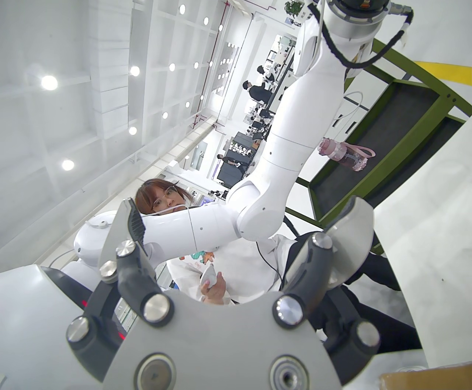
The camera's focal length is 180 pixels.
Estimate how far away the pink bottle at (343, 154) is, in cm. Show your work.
Actual span: about 8.8 cm
Edge pixels: (340, 163), (349, 144)
Span in the image = sqrt((349 - 340)^2 + (163 - 144)^2) = 21 px
Distance from the camera = focal length * actual span / span in the image = 180 * 8.8 / 21 = 75.4 cm
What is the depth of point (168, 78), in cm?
510.6
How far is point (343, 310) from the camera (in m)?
0.07
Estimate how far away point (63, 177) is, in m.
3.71
